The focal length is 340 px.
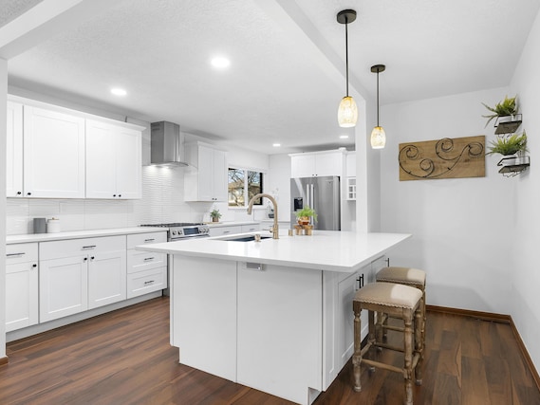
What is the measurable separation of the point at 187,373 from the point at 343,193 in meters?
4.78

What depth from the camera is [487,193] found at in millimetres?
3690

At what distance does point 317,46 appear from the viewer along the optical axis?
2425 millimetres

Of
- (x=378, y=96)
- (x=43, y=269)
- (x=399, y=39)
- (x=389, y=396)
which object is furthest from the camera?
(x=378, y=96)

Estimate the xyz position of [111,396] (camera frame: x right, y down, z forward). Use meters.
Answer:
(-0.95, 1.16, 2.05)

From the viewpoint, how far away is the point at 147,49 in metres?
2.73

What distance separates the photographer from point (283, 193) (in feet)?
25.6

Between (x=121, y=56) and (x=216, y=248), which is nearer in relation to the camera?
(x=216, y=248)

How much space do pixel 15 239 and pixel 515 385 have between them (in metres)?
3.99

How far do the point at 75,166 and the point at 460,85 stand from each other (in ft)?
13.8

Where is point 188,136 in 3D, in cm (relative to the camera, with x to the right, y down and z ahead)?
(-138, -112, 578)

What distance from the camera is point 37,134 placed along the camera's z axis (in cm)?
342

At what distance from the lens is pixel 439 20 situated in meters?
2.34

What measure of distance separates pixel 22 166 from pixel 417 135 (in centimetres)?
421

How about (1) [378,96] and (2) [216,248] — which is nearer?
(2) [216,248]

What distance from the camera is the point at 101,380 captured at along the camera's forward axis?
224 centimetres

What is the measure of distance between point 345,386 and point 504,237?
2.54m

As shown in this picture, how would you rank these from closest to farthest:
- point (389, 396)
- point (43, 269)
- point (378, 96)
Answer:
point (389, 396) < point (43, 269) < point (378, 96)

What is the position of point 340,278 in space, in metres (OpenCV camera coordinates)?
(0.43, 0.47, 2.14)

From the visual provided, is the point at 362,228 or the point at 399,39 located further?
the point at 362,228

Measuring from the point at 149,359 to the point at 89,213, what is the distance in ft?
7.73

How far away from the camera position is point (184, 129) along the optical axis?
216 inches

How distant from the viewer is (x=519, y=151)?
2.82 metres
